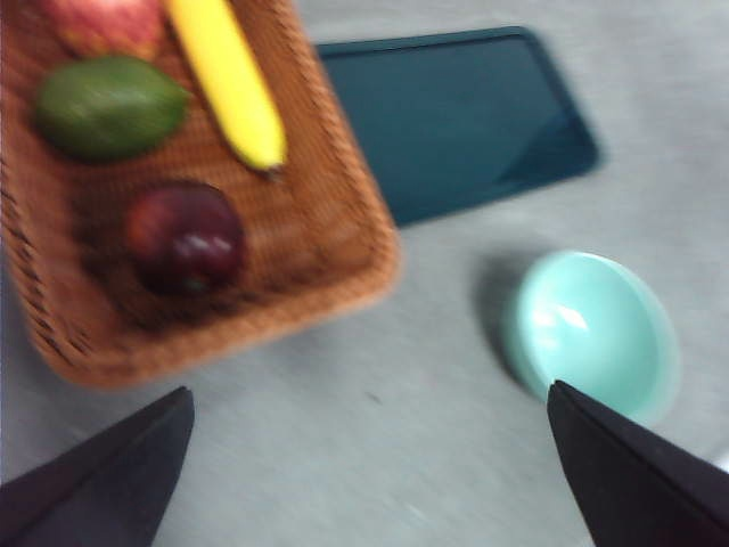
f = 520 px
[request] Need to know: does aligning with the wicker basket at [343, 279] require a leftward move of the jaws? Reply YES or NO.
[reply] YES
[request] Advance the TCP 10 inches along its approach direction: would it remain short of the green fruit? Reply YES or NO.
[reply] NO
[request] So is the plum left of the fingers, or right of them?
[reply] left
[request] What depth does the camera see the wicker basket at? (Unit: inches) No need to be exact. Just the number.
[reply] 12
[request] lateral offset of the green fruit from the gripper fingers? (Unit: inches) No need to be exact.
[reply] left by 6
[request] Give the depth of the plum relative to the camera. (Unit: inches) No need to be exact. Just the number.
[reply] 11
